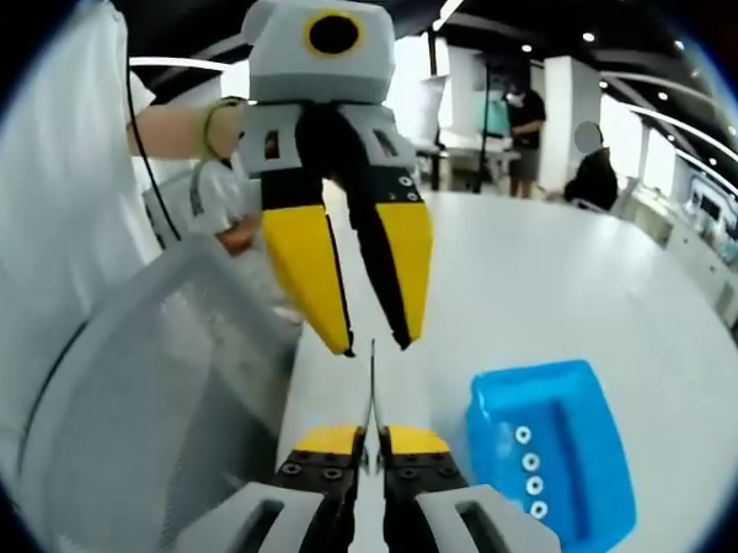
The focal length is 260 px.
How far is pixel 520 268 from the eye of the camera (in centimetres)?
37.3

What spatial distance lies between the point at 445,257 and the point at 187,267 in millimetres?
354

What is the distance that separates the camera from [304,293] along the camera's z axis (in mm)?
74

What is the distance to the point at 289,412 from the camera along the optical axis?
0.203 m

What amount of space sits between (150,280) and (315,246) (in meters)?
0.178

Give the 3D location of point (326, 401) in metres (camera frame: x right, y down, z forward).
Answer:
(-0.039, 0.112, 0.214)

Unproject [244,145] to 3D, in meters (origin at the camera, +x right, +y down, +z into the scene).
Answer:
(-0.052, -0.056, 0.090)

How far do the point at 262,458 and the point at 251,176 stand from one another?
226 mm

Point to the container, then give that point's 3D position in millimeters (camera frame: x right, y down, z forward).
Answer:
(582, 395), at (191, 100, 155)

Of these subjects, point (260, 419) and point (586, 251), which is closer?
point (260, 419)

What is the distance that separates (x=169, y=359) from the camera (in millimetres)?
156

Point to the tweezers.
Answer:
(373,392)

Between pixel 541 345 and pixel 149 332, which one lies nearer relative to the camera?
pixel 149 332

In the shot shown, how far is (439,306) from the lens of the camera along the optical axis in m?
0.311

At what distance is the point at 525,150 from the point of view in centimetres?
176.1

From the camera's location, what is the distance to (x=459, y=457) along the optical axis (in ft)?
0.531

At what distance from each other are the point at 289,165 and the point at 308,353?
21.3 cm

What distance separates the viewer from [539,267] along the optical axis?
1.228 ft

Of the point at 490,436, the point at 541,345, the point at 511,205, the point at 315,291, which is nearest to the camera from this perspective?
the point at 315,291
